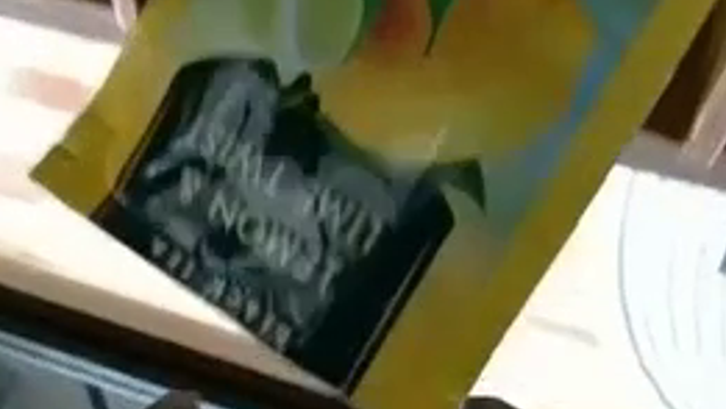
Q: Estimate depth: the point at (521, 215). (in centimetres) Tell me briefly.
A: Around 10.0 cm.
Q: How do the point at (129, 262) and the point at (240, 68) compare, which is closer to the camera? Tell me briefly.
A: Should be the point at (240, 68).
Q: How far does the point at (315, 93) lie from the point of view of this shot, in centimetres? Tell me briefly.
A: The point at (315, 93) sits about 10.9 cm away.
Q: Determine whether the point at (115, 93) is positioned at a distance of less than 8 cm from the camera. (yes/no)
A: No
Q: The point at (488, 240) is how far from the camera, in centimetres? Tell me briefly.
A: About 10.1 cm from the camera.
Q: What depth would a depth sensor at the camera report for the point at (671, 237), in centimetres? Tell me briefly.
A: That's 20.2 cm.
